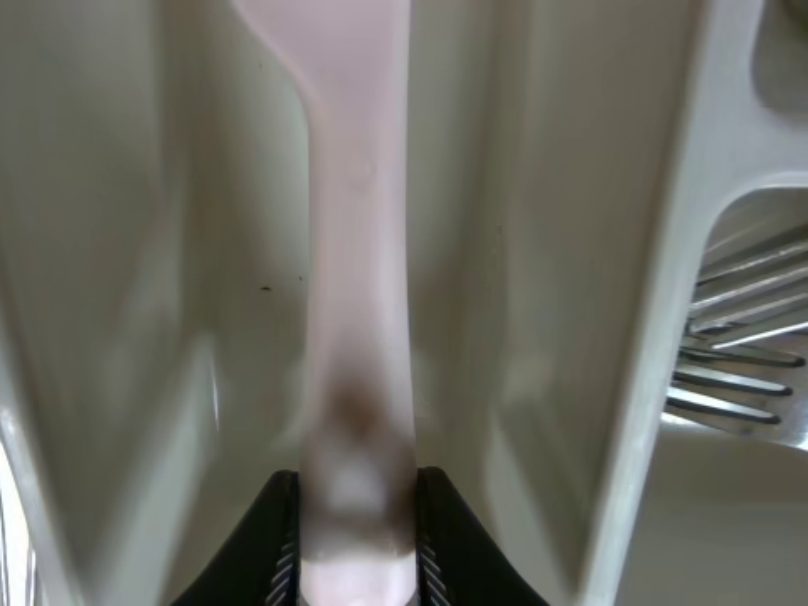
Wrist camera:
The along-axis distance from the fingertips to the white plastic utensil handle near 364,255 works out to 0.3 in.
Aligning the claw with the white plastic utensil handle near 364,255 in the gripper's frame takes 0.0 in to the right and 1.7 in up.
